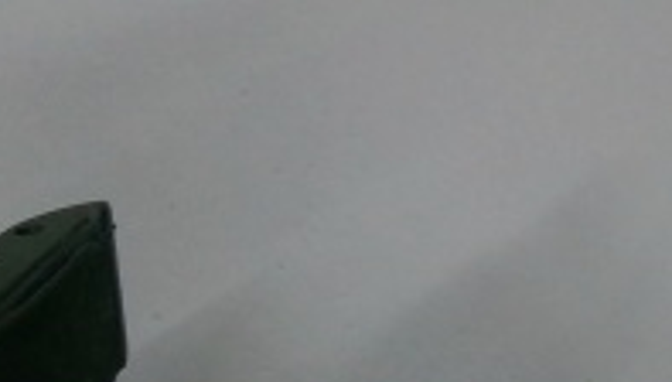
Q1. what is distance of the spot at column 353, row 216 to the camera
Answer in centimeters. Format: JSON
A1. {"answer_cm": 13.4}

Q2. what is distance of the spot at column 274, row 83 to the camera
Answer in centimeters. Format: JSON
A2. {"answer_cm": 14.6}

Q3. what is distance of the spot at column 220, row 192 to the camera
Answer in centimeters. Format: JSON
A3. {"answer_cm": 13.5}

